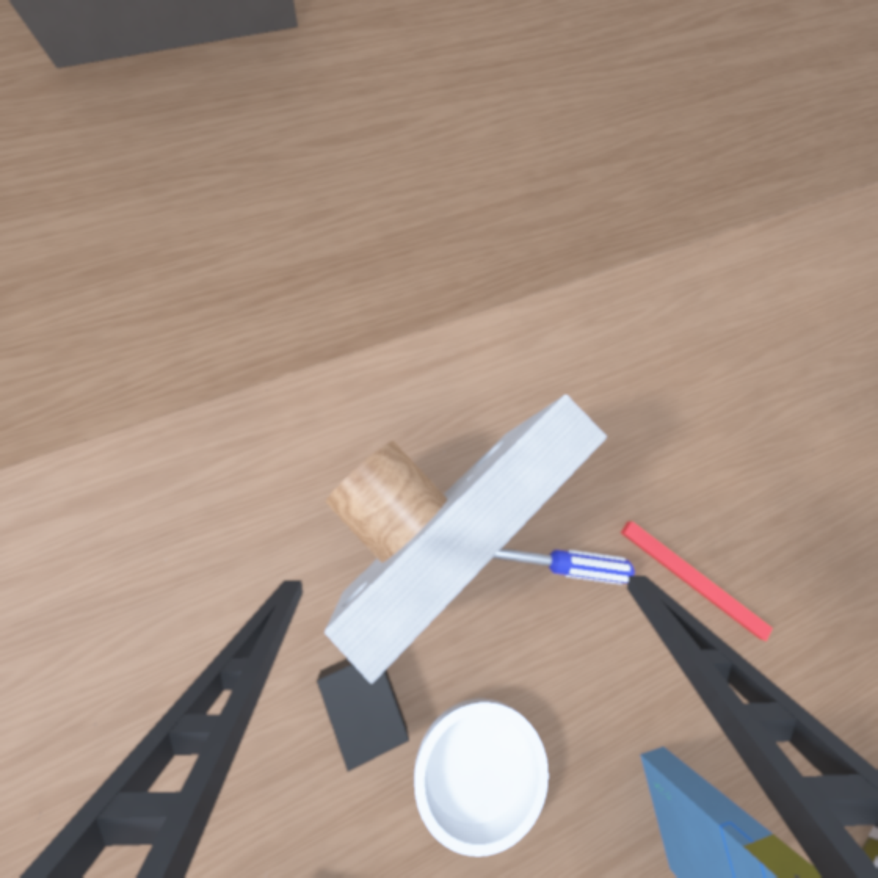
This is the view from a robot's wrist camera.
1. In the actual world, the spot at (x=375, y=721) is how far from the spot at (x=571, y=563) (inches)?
4.8
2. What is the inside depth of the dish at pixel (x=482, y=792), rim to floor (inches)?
0.4
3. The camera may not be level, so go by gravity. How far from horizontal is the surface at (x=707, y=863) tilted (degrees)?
90
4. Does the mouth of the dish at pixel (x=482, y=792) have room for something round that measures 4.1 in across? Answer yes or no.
No
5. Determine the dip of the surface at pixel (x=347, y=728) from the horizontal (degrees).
0
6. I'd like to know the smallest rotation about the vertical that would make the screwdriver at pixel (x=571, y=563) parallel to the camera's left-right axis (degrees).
8
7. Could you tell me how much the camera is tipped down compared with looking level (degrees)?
77
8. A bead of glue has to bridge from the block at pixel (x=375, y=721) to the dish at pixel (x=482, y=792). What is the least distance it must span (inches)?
0.3
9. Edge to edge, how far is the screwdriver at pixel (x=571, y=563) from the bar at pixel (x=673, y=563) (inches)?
0.5
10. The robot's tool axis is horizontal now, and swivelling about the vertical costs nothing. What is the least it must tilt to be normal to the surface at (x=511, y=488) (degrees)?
90
